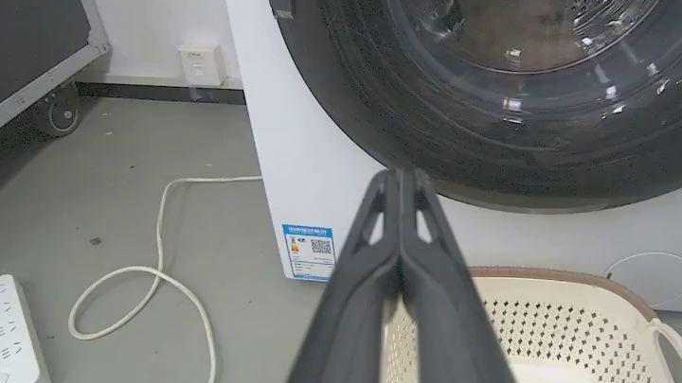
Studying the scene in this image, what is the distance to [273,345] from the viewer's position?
67.8cm

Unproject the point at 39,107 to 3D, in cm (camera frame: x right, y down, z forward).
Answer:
(-67.5, -19.2, 111.6)

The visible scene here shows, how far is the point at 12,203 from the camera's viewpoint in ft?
3.286

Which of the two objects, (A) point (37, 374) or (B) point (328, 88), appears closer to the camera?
(B) point (328, 88)

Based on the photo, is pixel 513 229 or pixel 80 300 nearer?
pixel 513 229

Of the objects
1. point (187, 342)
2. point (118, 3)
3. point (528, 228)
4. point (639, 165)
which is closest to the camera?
point (639, 165)

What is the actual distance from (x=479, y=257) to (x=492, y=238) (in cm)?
3.6

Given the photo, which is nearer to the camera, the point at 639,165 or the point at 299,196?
the point at 639,165

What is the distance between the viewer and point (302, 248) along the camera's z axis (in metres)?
0.669

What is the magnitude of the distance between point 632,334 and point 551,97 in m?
0.282

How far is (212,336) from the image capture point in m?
0.700

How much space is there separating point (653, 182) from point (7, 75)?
3.620ft

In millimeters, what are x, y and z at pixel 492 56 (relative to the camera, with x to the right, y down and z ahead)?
(159, -143, 464)

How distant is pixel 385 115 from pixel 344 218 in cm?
18.8

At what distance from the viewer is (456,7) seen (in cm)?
44.2

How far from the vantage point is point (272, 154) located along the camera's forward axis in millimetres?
571

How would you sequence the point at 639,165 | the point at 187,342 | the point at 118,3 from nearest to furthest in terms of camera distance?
the point at 639,165 → the point at 187,342 → the point at 118,3

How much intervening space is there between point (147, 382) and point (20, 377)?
157 mm

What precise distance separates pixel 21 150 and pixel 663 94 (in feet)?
4.208

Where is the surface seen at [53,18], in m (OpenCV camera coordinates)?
(-0.612, -0.372, 1.037)

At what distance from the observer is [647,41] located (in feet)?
1.334

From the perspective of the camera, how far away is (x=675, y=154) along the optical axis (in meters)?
0.402

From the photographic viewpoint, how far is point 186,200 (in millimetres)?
949
